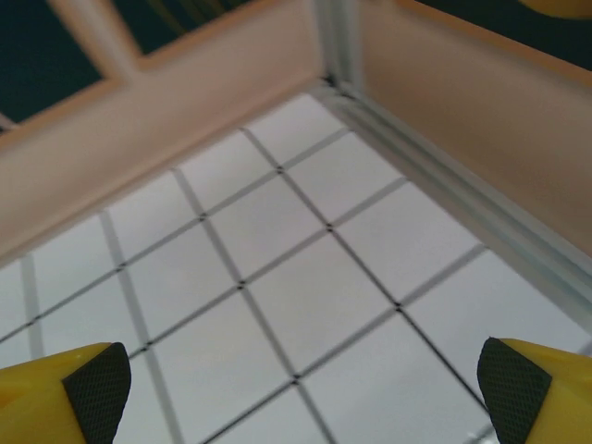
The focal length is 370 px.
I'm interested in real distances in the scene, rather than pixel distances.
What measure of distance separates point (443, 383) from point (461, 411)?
20mm

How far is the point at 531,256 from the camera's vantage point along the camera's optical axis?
297 millimetres

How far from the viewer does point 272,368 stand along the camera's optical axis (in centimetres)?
29.3

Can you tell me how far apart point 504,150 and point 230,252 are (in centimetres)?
27.2

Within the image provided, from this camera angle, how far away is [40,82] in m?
0.358

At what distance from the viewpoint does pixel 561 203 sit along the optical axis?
11.65 inches

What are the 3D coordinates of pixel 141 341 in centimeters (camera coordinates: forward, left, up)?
(33.1, 14.0, -10.6)

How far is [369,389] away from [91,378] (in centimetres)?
23.2

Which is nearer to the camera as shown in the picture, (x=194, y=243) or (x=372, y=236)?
(x=372, y=236)

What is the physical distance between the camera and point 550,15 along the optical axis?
25.4 centimetres

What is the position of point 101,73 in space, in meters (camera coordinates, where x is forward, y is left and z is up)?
(0.380, 0.204, 0.160)

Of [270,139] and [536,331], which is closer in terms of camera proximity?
[536,331]

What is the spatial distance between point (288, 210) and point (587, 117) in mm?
254

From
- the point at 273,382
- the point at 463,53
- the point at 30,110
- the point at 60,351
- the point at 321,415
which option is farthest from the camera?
the point at 30,110

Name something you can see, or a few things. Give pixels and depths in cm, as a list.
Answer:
- metal post (337, 42): 46.2 cm

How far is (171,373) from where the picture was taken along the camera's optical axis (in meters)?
0.309

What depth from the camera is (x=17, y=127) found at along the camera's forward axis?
1.221 feet

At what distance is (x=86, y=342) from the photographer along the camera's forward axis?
34.3 cm
